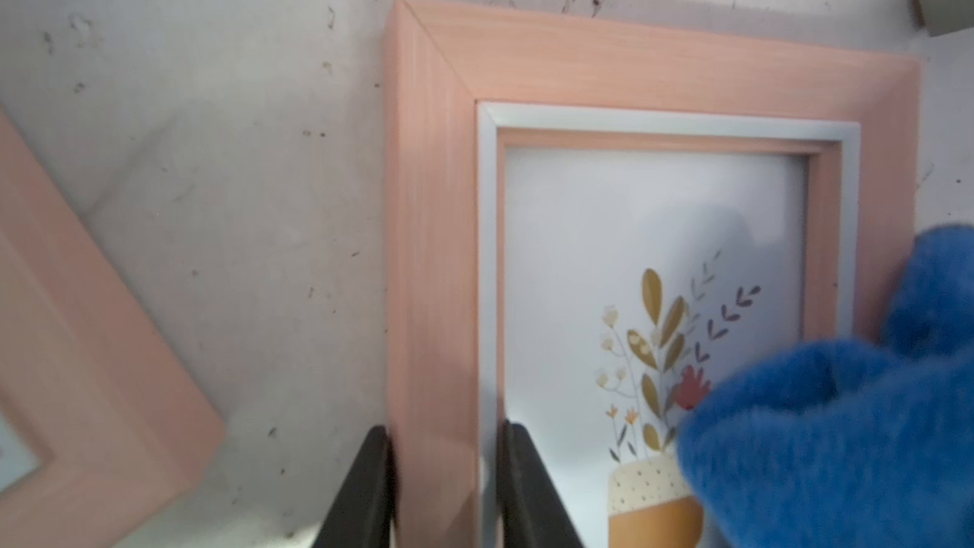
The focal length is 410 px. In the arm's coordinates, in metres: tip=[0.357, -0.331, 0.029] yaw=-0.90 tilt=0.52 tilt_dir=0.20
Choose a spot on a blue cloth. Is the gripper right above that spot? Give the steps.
Blue cloth: at (867, 459)
Going straight down, the gripper lands at: (454, 448)
Gap right in the picture ≈ 0.080 m
Gap up in the picture ≈ 0.003 m
Picture right, in the arm's axes = (cos(yaw), sin(yaw)) = (cos(-0.90), sin(-0.90)) = (0.622, -0.783)
Picture up, in the arm's axes = (-sin(yaw), cos(yaw)) = (0.783, 0.622)
Move = gap right × picture right + gap up × picture up = 0.080 × (0.622, -0.783) + 0.003 × (0.783, 0.622) = (0.052, -0.061) m
Target = tip + move = (0.357, -0.331) + (0.052, -0.061) = (0.409, -0.392) m
Length of the move = √(0.052² + (-0.061)²) = 0.080 m
Lined up (within 0.02 m)? 0.080 ≥ 0.02, so no
